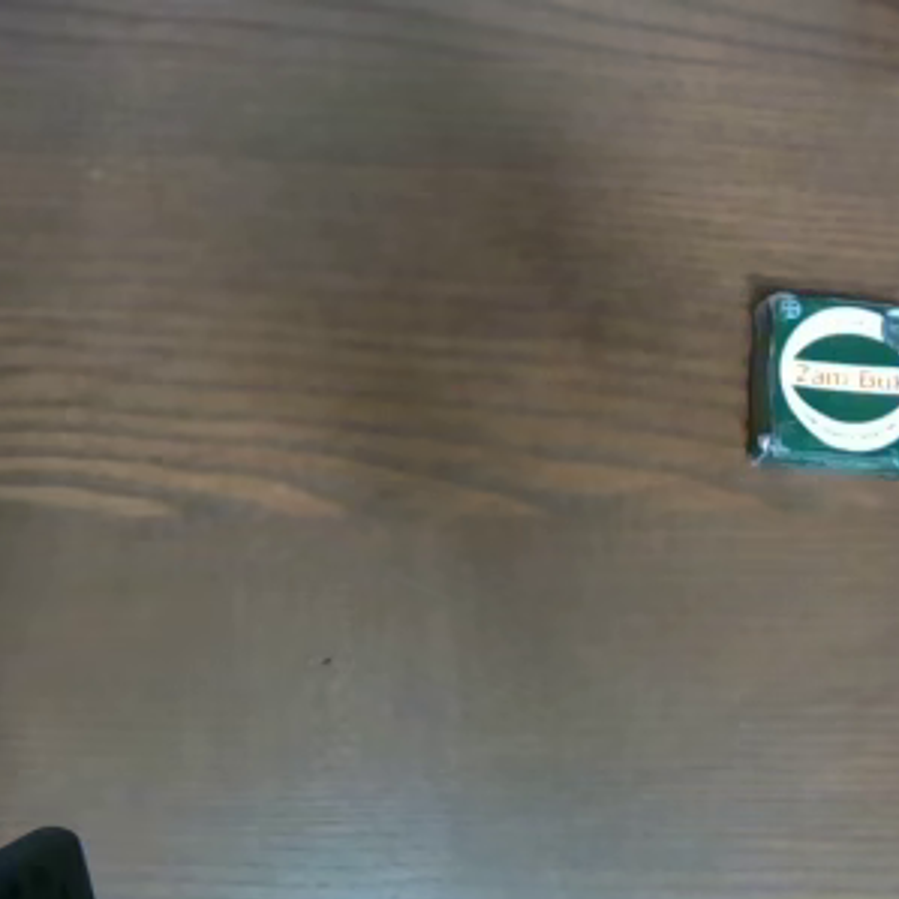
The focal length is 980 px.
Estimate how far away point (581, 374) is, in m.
0.380
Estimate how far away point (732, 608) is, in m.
0.372
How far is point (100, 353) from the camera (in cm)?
36.3
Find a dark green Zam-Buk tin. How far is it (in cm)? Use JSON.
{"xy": [837, 347], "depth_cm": 36.4}
